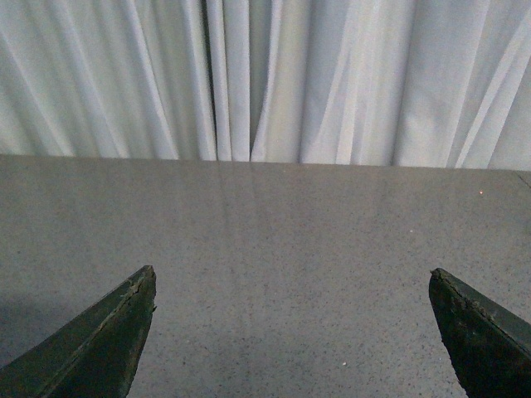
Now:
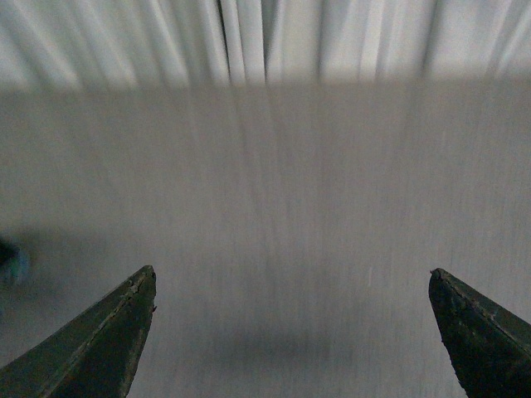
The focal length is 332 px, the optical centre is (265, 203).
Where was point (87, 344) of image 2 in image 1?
on the gripper
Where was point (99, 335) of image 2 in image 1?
on the gripper
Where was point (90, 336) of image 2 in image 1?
on the gripper
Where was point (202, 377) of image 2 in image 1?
out of view
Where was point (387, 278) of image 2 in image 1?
out of view
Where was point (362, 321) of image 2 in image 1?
out of view
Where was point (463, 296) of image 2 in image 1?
on the gripper
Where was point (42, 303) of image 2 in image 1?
out of view
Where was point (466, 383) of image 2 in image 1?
on the gripper
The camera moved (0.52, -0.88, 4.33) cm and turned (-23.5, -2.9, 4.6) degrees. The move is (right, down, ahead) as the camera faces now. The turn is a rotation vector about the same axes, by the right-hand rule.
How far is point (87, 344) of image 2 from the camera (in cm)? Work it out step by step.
In image 1: it moves with the camera, so can't triangulate
Depth ~ 6.7 cm
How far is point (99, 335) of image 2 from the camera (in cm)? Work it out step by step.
In image 1: it moves with the camera, so can't triangulate
Depth ~ 7.1 cm
